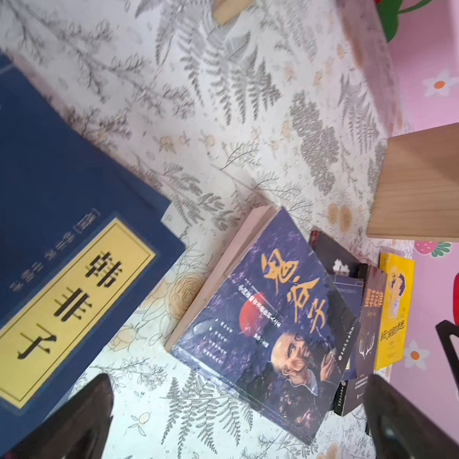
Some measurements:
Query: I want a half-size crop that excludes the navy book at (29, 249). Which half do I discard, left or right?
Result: Left.
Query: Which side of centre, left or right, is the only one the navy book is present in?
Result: Left.
